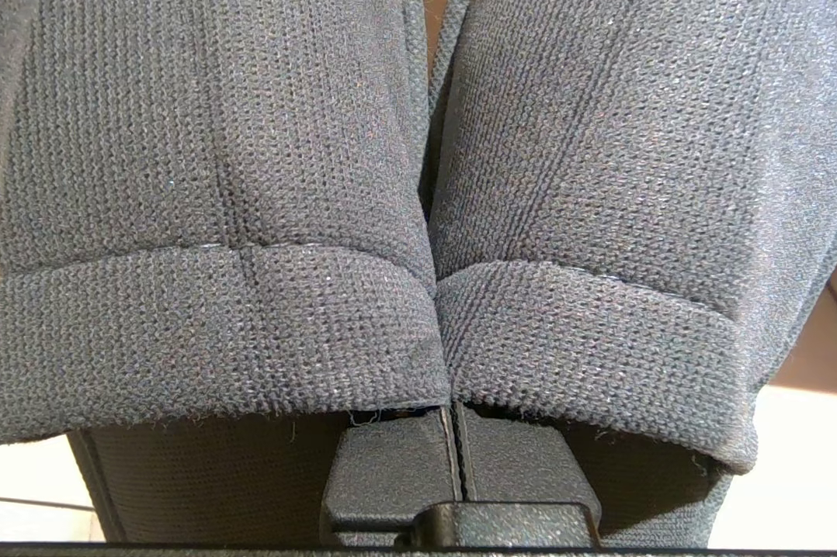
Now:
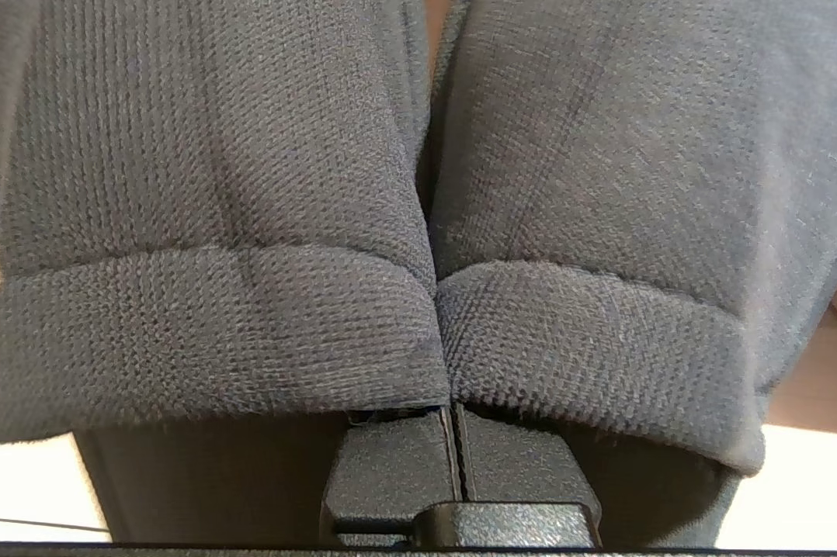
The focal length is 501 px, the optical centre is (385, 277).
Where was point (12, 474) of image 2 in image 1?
out of view
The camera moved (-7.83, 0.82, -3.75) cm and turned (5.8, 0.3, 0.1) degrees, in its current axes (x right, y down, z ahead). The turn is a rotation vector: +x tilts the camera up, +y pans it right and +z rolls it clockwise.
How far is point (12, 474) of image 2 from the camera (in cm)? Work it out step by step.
Same point in image 1: out of view, so can't triangulate
Depth ≈ 71.0 cm
